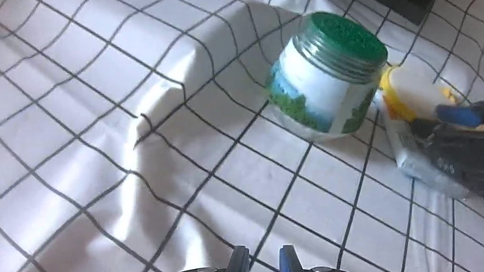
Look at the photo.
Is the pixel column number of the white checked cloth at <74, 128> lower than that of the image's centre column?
yes

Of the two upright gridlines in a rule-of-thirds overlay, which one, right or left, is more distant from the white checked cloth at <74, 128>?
right

